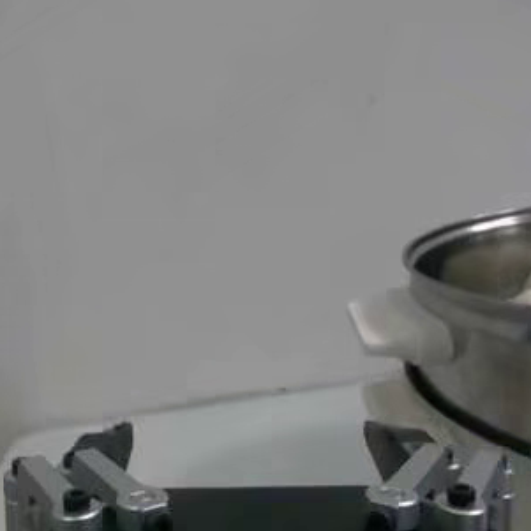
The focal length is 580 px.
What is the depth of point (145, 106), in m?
0.615
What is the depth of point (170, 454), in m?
0.604
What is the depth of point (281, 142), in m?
0.631
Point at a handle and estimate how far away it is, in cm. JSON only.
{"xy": [401, 332], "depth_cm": 30.7}
